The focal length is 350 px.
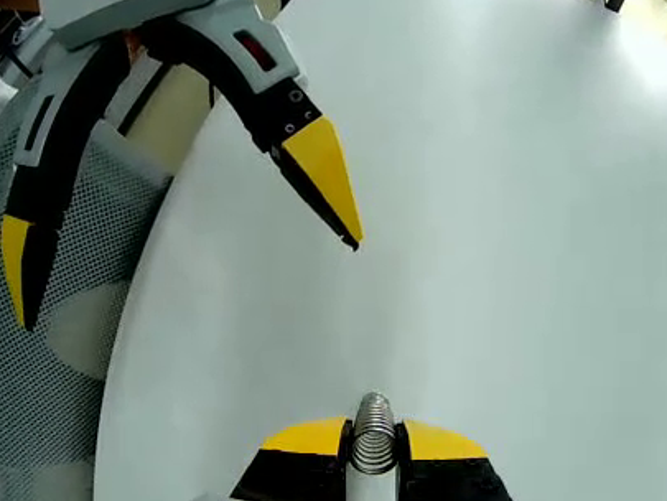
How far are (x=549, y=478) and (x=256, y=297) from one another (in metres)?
0.230

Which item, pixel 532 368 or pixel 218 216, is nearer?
pixel 532 368

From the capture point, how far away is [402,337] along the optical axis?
0.669 feet

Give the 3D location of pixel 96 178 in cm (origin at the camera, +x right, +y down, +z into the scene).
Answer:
(-18.5, -5.5, 22.2)

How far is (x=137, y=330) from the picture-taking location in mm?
220

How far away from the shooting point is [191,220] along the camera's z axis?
246 mm

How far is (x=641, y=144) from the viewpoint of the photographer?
239mm

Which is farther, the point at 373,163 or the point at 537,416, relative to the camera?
the point at 373,163

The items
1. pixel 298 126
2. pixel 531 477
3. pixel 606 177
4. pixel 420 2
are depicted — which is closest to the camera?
pixel 298 126

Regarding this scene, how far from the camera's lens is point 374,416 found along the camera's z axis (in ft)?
0.360

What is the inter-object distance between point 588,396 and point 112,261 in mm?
371

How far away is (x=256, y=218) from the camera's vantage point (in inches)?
9.50

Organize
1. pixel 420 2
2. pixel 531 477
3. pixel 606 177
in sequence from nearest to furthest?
pixel 531 477, pixel 606 177, pixel 420 2

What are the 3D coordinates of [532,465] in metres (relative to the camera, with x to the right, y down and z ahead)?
(0.123, 0.138, 0.164)

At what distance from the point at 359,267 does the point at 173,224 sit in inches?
5.68

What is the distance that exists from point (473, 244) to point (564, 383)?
0.114m

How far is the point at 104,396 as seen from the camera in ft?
0.670

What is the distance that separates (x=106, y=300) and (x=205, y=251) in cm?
10.6

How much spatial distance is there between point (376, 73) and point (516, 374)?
0.268 meters

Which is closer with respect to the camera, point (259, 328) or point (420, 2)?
point (259, 328)

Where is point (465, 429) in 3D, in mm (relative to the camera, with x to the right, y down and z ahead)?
(77, 108, 180)

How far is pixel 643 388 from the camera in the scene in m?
0.167

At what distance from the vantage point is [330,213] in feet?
0.416
